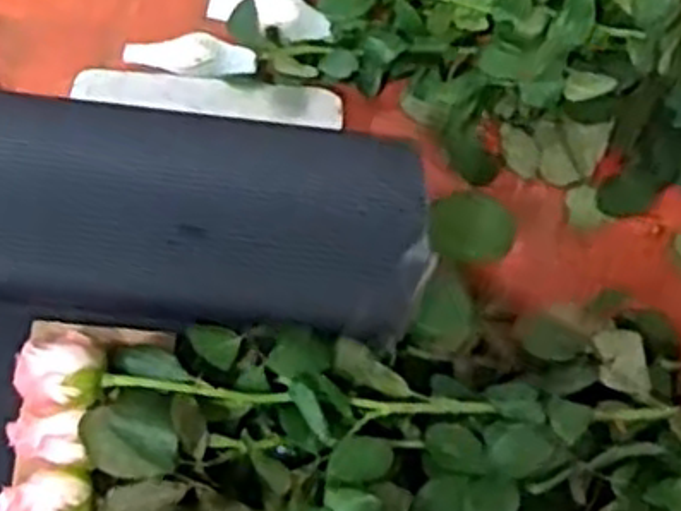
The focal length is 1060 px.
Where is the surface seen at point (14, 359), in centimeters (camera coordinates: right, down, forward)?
(-17.1, 5.5, 54.6)

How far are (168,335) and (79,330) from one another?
0.161 ft

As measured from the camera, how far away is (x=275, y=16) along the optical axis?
681 mm

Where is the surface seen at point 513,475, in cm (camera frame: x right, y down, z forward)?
(8.4, 10.9, 55.9)

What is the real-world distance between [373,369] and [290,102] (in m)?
0.21

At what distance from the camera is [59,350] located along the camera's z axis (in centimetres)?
54.4

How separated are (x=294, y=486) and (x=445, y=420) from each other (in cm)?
8.8

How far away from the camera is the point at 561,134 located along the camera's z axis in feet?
2.34

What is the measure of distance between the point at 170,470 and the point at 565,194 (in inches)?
12.60

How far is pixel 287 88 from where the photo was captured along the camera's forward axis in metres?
0.69

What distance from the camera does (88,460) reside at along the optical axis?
52.7 cm

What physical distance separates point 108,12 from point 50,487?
13.42 inches

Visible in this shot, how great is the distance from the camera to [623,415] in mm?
579

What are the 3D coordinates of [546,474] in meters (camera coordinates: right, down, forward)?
(0.100, 0.108, 0.558)

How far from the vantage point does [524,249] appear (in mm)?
697

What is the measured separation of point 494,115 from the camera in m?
0.71

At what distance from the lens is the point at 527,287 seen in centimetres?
69.2
